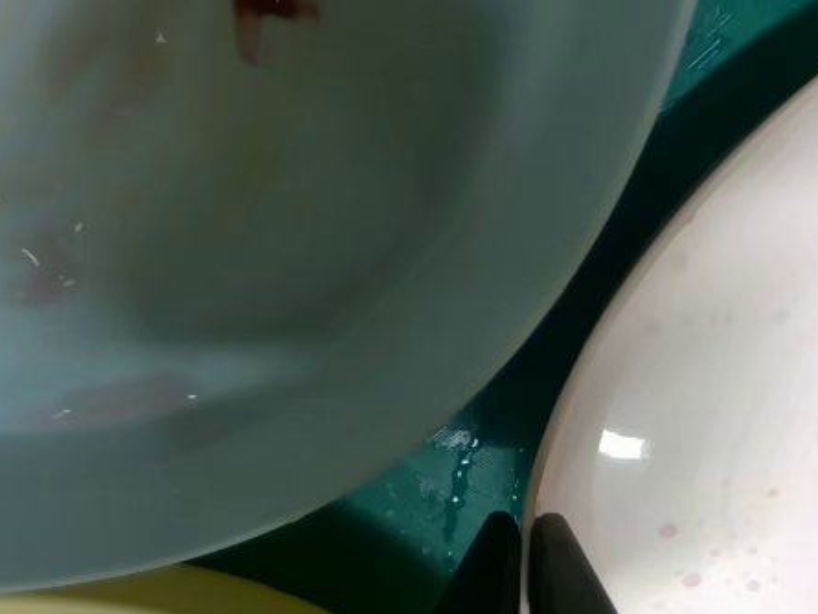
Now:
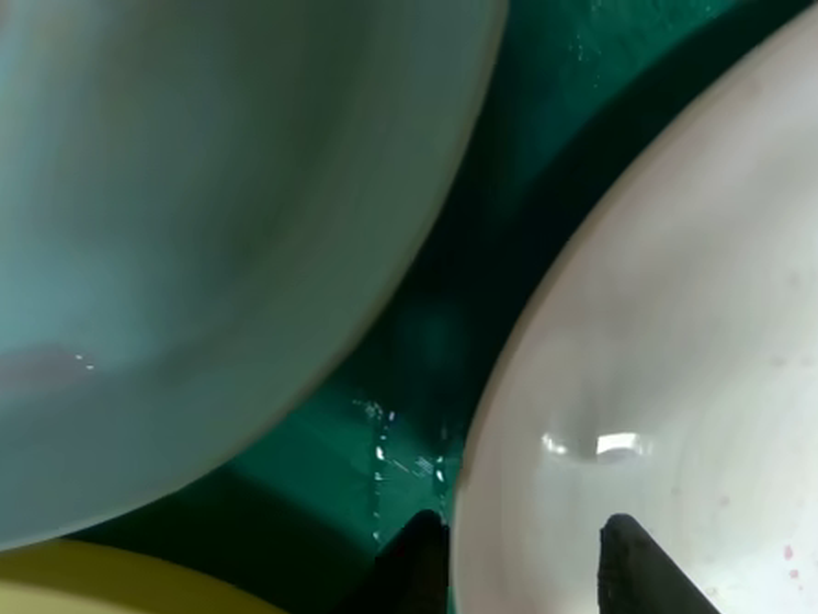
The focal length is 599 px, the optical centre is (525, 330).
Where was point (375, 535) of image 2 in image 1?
[451, 556]
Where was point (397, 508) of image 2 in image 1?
[475, 530]
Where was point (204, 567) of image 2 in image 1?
[283, 586]
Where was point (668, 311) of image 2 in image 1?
[750, 347]
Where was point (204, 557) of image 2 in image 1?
[284, 577]
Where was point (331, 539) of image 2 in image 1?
[408, 559]
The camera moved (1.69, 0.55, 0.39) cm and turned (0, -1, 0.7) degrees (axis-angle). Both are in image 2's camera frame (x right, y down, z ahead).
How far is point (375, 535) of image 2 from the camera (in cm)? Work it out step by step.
In image 1: (451, 556)
Lens distortion: small
Corrected for the turn = (451, 556) rotated by (0, 1, -0.7) degrees = (464, 556)
Parallax in x = 464 - 375 = 89 px
Pixels from centre = 464 - 525 = -61 px
Depth = (focal length * move right - pixels from centre * move ahead) / parallax = (599 * 1.69 - (-61) * 0.39) / 89 = (1012.31 - (-23.79)) / 89 = 1036.1 / 89 = 11.6 cm
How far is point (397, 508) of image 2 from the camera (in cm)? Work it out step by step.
In image 1: (475, 530)
Lens distortion: small
Corrected for the turn = (475, 530) rotated by (0, 1, -0.7) degrees = (488, 530)
Parallax in x = 488 - 397 = 91 px
Pixels from centre = 488 - 525 = -37 px
Depth = (focal length * move right - pixels from centre * move ahead) / parallax = (599 * 1.69 - (-37) * 0.39) / 91 = (1012.31 - (-14.43)) / 91 = 1026.74 / 91 = 11.3 cm
